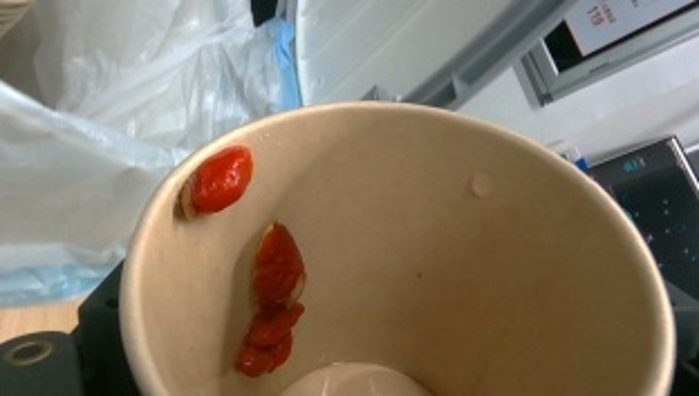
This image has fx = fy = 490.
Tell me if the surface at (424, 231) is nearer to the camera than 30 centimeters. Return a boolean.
True

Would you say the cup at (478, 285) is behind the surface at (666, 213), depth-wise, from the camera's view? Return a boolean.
False

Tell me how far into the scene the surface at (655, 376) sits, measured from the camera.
6.3 centimeters

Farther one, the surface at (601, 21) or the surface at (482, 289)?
The surface at (601, 21)

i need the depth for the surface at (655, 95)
125.1 centimeters

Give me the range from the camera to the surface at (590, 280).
8.3 centimeters

